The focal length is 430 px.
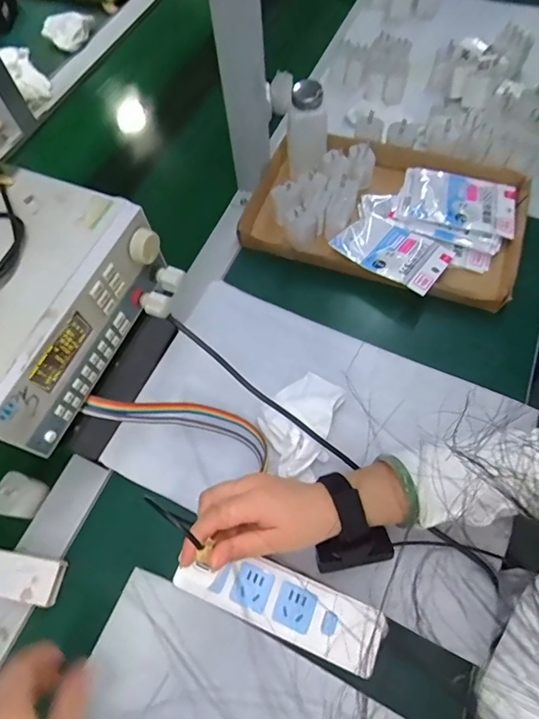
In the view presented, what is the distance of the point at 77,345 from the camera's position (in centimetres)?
35.9

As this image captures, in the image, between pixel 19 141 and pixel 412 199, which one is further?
pixel 19 141

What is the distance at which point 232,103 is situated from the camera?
0.526 m

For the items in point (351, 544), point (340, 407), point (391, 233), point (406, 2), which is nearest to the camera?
point (351, 544)

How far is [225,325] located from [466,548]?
1.164ft

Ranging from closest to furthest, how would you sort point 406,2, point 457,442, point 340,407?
1. point 457,442
2. point 340,407
3. point 406,2

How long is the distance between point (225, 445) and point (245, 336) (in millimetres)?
139

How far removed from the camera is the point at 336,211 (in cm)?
56.5

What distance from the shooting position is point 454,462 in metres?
0.429

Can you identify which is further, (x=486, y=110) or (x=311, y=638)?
(x=486, y=110)

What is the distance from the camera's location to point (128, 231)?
0.364 m

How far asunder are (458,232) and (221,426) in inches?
15.62

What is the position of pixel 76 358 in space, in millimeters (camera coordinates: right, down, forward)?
(-163, -1, 362)

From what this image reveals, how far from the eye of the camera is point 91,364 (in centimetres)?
37.8

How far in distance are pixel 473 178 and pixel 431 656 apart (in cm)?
58.5

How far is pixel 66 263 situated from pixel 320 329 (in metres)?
0.295

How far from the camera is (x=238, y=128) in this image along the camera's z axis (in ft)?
1.835

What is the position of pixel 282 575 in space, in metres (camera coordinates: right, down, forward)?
(0.012, 0.200, 0.398)

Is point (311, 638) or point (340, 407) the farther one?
point (340, 407)

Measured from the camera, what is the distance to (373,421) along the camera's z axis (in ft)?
1.560

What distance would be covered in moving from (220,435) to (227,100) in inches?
15.91

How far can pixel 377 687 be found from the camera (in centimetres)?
36.5

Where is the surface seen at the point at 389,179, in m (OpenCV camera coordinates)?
(0.190, -0.286, 0.681)
